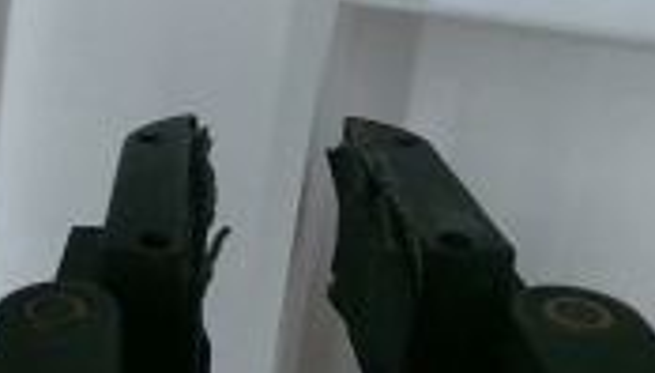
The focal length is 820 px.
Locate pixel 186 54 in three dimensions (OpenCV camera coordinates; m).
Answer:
(-0.025, -0.023, 0.139)

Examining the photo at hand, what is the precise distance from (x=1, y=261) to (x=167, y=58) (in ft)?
0.17

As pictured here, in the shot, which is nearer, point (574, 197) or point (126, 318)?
point (126, 318)

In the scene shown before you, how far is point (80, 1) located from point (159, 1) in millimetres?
15

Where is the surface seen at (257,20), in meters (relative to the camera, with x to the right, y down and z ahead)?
(-0.012, -0.028, 0.137)

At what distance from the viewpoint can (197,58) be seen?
13.9 centimetres

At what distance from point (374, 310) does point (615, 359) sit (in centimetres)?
2.7

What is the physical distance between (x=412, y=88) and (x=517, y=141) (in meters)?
0.02

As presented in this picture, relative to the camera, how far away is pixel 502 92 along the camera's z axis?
0.443 ft

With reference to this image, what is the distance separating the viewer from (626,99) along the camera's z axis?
13.3cm

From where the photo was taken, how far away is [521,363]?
0.07 m

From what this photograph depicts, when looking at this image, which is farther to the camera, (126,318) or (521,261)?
(521,261)

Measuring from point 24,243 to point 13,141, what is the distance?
2.0cm

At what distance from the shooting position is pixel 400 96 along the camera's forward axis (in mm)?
137

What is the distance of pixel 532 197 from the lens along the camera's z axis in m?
0.14

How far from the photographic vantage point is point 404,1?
132mm

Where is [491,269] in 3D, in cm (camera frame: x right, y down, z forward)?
(1.5, 0.8, 8.0)

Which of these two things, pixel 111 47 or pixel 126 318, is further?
pixel 111 47

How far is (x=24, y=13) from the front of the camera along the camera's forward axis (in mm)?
141

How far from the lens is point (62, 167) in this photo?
146 millimetres
